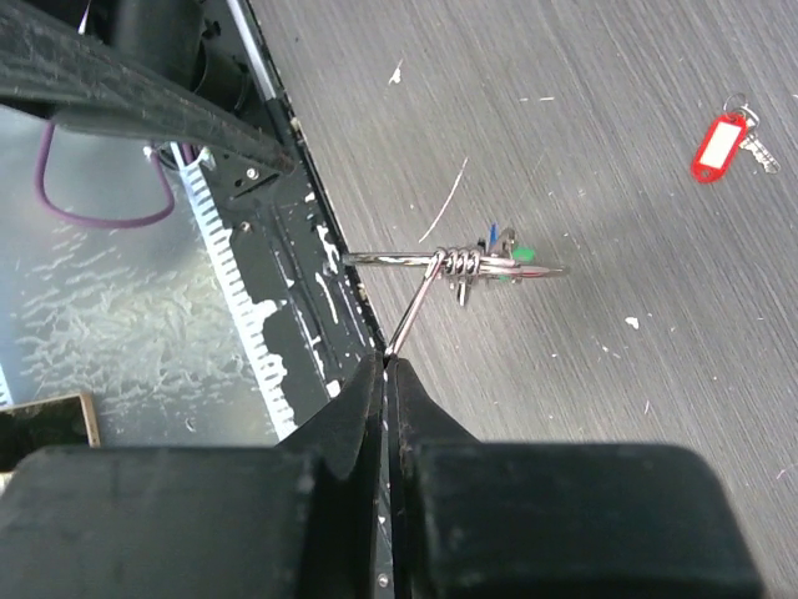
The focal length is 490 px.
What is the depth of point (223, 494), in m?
0.032
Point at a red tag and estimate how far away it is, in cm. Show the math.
Position in the image: (716, 152)
Endpoints: (704, 139), (733, 155)
Size in the image = √((733 - 704)² + (155 - 139)²) = 33 px
True size ≈ 2.2 cm
Depth = focal length · true size / size in the image = 490 · 2.2 / 33 = 32.7 cm
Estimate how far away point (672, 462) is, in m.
0.034
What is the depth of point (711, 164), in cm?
34.5
